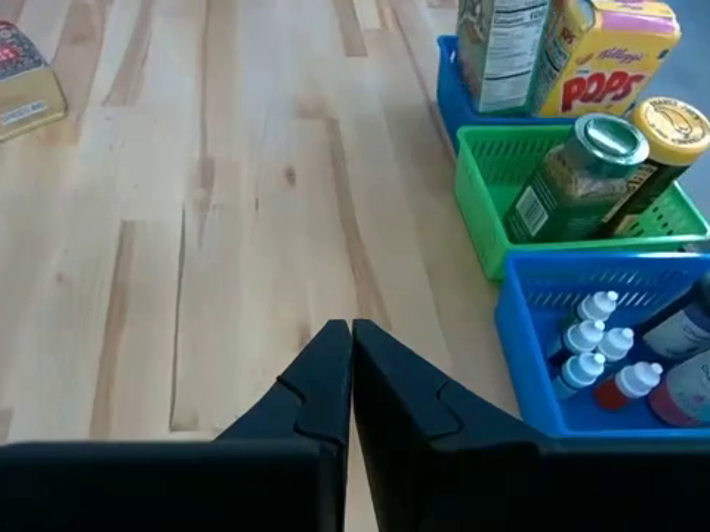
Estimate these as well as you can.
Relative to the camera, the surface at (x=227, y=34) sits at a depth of 48 cm.
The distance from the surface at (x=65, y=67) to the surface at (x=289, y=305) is 32 cm.
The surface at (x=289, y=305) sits 32 cm from the camera.
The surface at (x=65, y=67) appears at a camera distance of 42 cm.
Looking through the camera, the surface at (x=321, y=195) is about 38 cm away.
